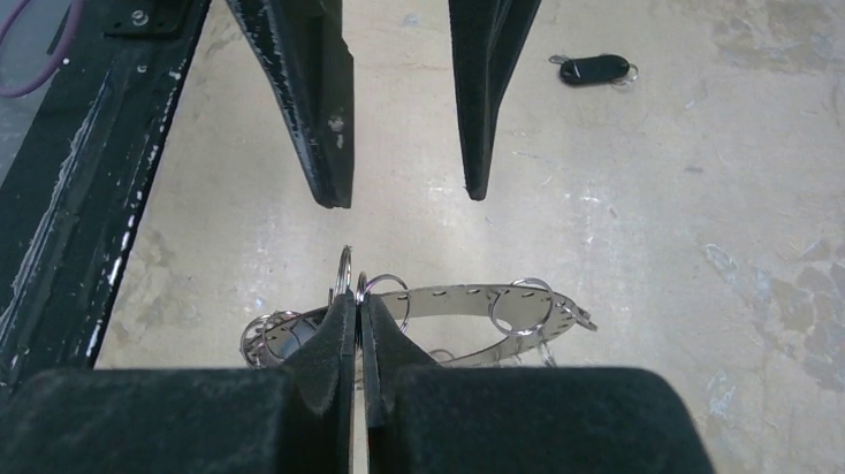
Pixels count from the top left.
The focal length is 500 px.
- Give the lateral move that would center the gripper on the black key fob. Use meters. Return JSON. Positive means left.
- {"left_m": -0.176}
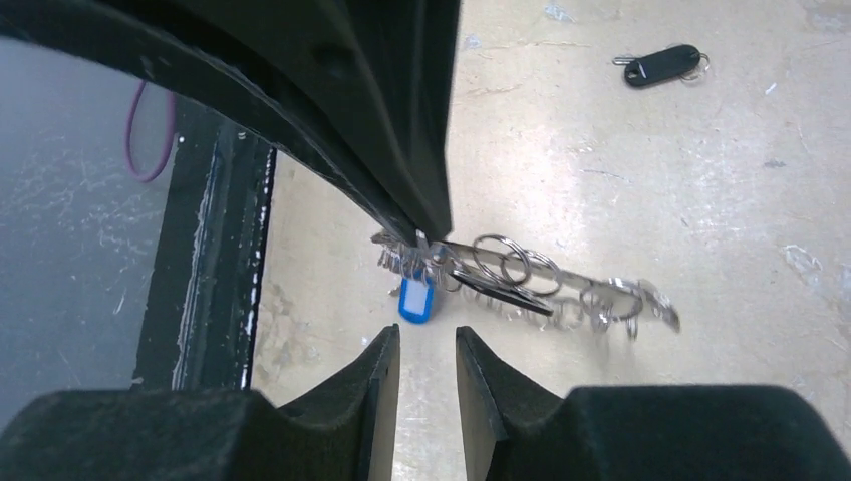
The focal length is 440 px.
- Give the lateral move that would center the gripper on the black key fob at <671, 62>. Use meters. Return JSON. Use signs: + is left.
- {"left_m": -0.167}
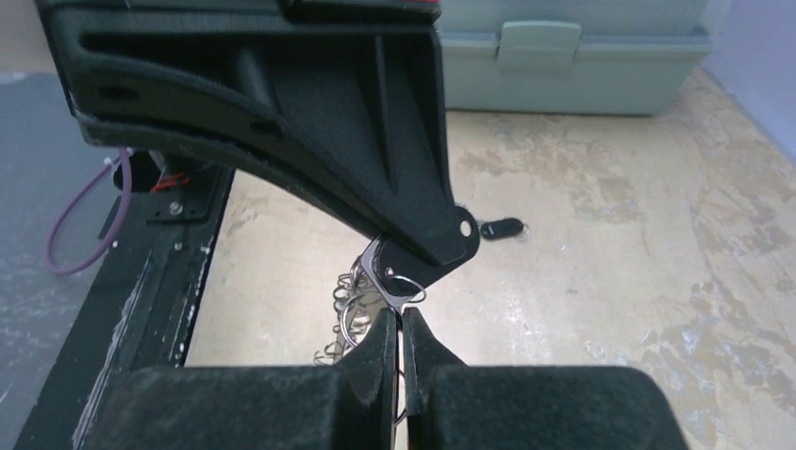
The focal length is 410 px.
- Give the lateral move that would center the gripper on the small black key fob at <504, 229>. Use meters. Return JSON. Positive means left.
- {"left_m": -0.111}
